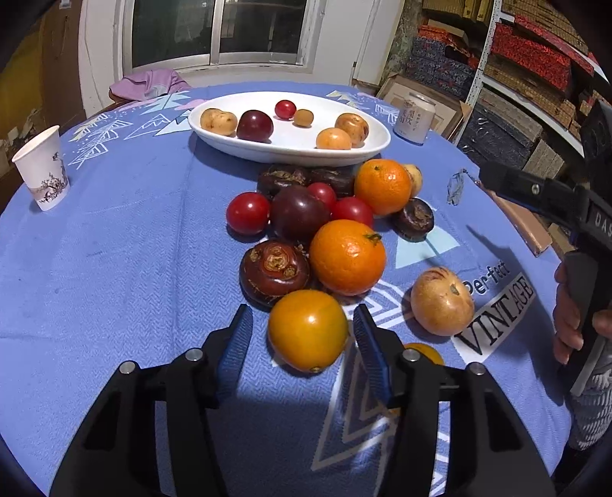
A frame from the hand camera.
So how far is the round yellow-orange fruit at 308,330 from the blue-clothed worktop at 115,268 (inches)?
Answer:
around 5.4 inches
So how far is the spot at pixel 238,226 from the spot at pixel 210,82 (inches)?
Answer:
around 52.9 inches
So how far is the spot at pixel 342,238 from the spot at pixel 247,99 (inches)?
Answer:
around 12.7 inches
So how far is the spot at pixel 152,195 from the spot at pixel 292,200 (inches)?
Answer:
around 5.3 inches
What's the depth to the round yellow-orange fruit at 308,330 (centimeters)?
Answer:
around 9.6 centimeters
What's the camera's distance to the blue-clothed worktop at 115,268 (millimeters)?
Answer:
around 126 millimeters
